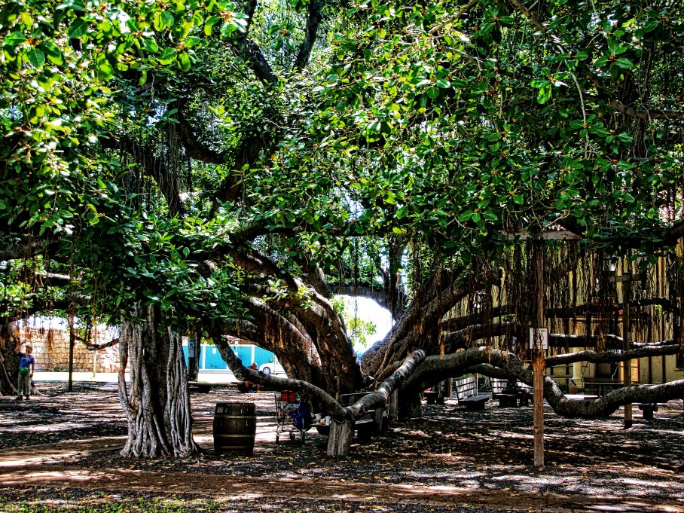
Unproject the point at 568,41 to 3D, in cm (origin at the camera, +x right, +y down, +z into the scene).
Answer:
(185, -175, 586)

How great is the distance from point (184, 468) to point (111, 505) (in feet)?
8.58

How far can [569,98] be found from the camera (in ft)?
19.8

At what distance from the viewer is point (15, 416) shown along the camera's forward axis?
17.6 metres

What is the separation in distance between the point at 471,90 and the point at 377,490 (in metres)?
4.91

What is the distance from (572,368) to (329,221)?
72.0 feet

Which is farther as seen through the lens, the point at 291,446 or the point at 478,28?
the point at 291,446

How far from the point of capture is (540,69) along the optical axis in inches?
261

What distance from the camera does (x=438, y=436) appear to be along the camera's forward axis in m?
14.4

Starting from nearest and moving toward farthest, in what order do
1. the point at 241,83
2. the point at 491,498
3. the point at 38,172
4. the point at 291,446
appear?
the point at 38,172 → the point at 491,498 → the point at 241,83 → the point at 291,446

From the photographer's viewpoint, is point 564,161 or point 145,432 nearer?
point 564,161

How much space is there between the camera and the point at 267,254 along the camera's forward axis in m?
11.6

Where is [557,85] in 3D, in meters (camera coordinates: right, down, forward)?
(1.69, -1.34, 5.62)

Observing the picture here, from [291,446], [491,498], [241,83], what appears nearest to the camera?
[491,498]

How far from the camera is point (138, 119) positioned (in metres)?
9.18

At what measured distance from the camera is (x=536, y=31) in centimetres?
665

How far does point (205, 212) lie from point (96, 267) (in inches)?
125

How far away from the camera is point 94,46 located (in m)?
5.67

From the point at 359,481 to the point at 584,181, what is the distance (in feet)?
16.0

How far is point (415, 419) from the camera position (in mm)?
17516

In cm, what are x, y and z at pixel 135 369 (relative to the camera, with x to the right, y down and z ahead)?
(-318, 174, 1096)

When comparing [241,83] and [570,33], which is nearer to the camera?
[570,33]

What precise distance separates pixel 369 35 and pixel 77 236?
3641 mm
